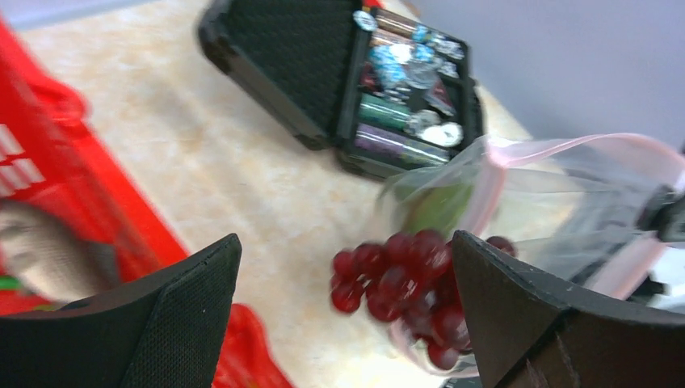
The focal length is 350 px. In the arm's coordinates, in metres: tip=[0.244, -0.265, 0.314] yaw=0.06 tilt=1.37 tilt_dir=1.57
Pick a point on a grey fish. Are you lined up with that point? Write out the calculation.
Grey fish: at (40, 251)
Going straight down, the gripper lands at: (271, 329)
Gap right in the picture: about -0.223 m
Gap up in the picture: about 0.051 m
Picture right, in the arm's axes = (cos(yaw), sin(yaw)) = (cos(0.06), sin(0.06)) = (0.998, 0.060)
Picture up, in the arm's axes = (-sin(yaw), cos(yaw)) = (-0.060, 0.998)
Move = gap right * picture right + gap up * picture up = -0.223 * (0.998, 0.060) + 0.051 * (-0.060, 0.998) = (-0.226, 0.038) m
New position = tip + move = (0.244, -0.265) + (-0.226, 0.038) = (0.018, -0.227) m
Distance to move = sqrt((-0.226)^2 + 0.038^2) = 0.229 m
Lined up (within 0.02 m)? 0.229 >= 0.02, so no
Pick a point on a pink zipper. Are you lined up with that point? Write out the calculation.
Pink zipper: at (556, 146)
Going straight down, the gripper lands at: (271, 329)
Gap right in the picture: about 0.087 m
Gap up in the picture: about 0.040 m
Picture right, in the arm's axes = (cos(yaw), sin(yaw)) = (cos(0.06), sin(0.06)) = (0.998, 0.060)
Picture up, in the arm's axes = (-sin(yaw), cos(yaw)) = (-0.060, 0.998)
Move = gap right * picture right + gap up * picture up = 0.087 * (0.998, 0.060) + 0.040 * (-0.060, 0.998) = (0.084, 0.045) m
New position = tip + move = (0.244, -0.265) + (0.084, 0.045) = (0.328, -0.220) m
Distance to move = sqrt(0.084^2 + 0.045^2) = 0.095 m
Lined up (within 0.02 m)? 0.095 >= 0.02, so no
